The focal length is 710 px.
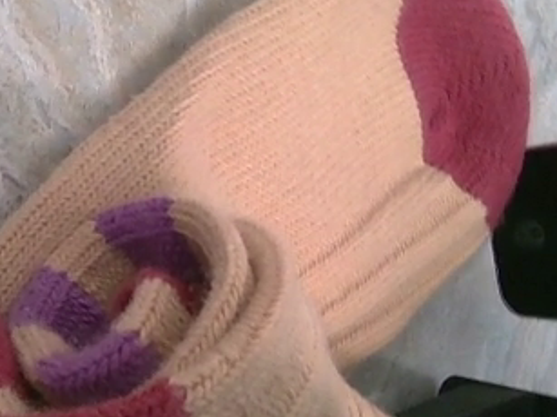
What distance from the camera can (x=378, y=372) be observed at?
0.602 feet

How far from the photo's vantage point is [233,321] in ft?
0.282

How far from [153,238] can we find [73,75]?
0.030 m

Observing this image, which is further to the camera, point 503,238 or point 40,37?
point 503,238

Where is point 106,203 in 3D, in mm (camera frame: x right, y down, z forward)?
(-25, -1, 103)

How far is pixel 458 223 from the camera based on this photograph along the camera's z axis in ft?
0.547

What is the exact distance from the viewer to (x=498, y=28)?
16.4cm

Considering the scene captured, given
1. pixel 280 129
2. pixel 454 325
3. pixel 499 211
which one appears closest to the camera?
pixel 280 129

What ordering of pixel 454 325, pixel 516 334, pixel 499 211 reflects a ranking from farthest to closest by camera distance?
pixel 516 334 → pixel 454 325 → pixel 499 211

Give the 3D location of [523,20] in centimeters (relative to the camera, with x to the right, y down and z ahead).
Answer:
(7.4, -5.8, 23.8)

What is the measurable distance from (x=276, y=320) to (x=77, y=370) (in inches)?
0.98

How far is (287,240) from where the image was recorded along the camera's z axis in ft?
0.429

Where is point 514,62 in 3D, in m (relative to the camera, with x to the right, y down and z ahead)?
(0.051, -0.032, 0.167)

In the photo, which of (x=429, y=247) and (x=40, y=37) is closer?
(x=40, y=37)

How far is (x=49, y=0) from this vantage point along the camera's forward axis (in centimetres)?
10.3

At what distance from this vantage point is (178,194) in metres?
0.109

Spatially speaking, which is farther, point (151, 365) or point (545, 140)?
point (545, 140)

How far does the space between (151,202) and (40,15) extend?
0.107 ft

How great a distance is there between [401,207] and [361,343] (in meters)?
0.029

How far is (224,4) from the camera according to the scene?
13.2 cm

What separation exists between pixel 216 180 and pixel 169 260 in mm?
24

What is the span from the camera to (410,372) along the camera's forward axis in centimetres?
19.6
